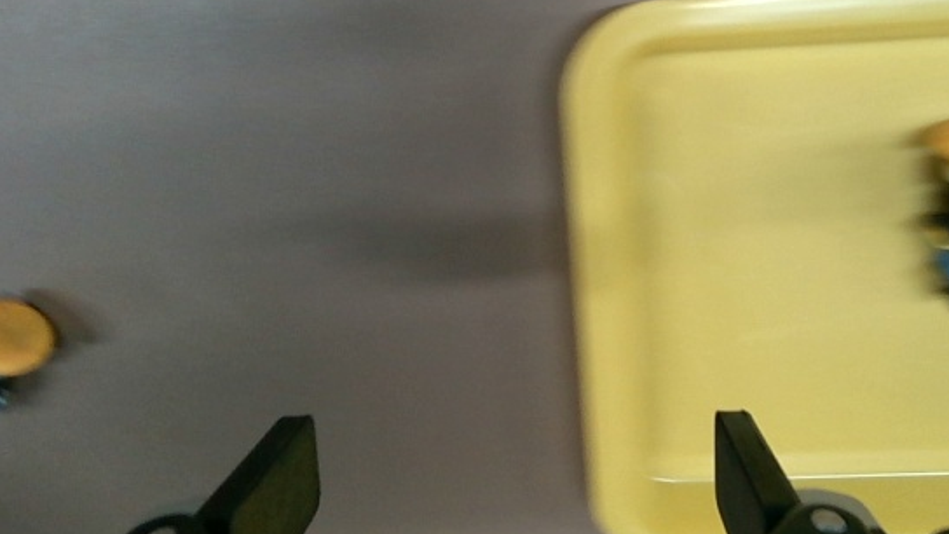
Query: How far is the yellow tray located at (749, 184) from the fingertips, broken down into sideways, up-down and forward-back?
Result: It needs 9.3 centimetres to the right, 4.3 centimetres up and 13.2 centimetres forward.
Query: Left of the end effector or right of it, where's the yellow button located at (27, 334)?
Result: Hmm, left.
Query: Along the gripper's pointing direction, how far is the fingertip plane from the yellow button located at (27, 334)?
Result: Still 15.1 centimetres.
